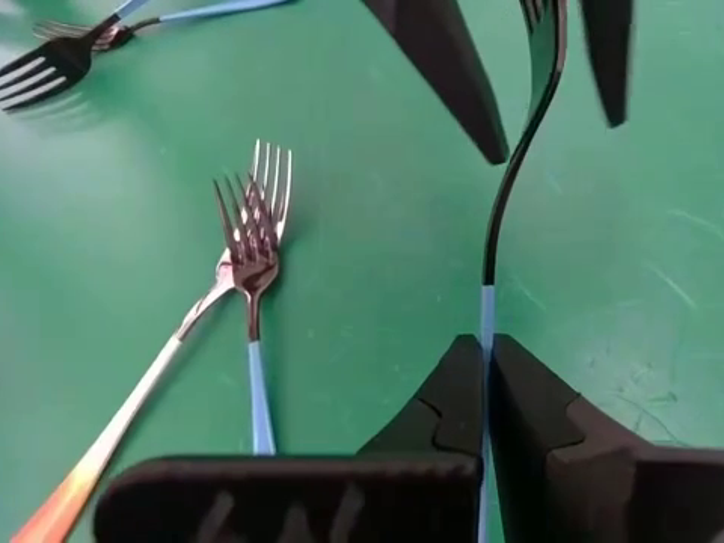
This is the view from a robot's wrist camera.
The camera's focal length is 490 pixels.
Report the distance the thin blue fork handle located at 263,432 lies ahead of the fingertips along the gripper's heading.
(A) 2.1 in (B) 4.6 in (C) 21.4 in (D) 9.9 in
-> A
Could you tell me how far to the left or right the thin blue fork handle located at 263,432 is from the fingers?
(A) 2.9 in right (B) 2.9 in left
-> B
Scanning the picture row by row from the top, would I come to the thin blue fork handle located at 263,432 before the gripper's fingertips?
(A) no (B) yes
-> A
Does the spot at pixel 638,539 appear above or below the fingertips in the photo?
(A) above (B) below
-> B
